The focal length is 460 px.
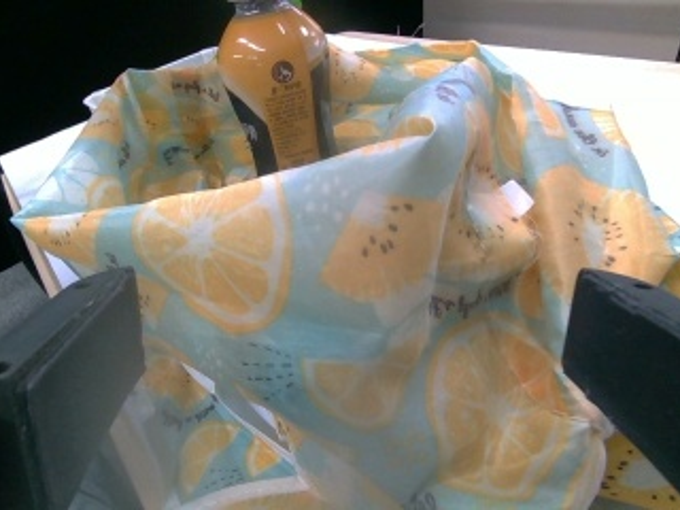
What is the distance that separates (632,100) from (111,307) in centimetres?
44.6

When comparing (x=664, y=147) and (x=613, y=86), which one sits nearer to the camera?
(x=664, y=147)

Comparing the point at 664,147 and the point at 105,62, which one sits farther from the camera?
the point at 105,62

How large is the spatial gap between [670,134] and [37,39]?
123.1 cm

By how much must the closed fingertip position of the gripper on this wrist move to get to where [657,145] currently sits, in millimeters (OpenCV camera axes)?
(221, -85, 225)

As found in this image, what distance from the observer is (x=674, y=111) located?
37.1cm

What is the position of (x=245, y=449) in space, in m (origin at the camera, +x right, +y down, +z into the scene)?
(-0.041, 0.083, 0.194)

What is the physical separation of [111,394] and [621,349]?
0.288ft

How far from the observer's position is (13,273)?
152.6 cm

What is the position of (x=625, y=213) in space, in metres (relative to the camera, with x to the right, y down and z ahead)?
(0.081, -0.012, 0.136)

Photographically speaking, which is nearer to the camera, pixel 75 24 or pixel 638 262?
pixel 638 262

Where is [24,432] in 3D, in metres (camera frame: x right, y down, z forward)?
(-0.037, 0.021, 0.052)

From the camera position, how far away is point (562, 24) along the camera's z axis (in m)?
1.44

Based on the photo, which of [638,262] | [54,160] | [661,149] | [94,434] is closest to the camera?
[94,434]

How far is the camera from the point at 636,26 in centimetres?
132.3

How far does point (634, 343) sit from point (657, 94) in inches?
16.12

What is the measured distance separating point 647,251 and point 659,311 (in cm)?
5.0

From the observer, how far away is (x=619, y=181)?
0.14 meters

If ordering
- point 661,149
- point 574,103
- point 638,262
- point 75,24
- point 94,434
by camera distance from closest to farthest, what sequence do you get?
1. point 94,434
2. point 638,262
3. point 661,149
4. point 574,103
5. point 75,24

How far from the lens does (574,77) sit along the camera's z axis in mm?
450

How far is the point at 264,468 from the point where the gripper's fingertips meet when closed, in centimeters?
11.4

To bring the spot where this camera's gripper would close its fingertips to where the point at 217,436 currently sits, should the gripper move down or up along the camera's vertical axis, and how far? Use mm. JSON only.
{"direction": "down", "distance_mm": 72}

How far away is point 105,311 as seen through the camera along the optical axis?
7.3cm

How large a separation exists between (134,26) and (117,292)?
4.295 feet

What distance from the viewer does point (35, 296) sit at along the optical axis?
1426 mm

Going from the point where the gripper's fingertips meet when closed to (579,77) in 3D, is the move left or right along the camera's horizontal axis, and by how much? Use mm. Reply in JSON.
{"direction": "right", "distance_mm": 223}

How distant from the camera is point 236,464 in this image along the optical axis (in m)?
0.19
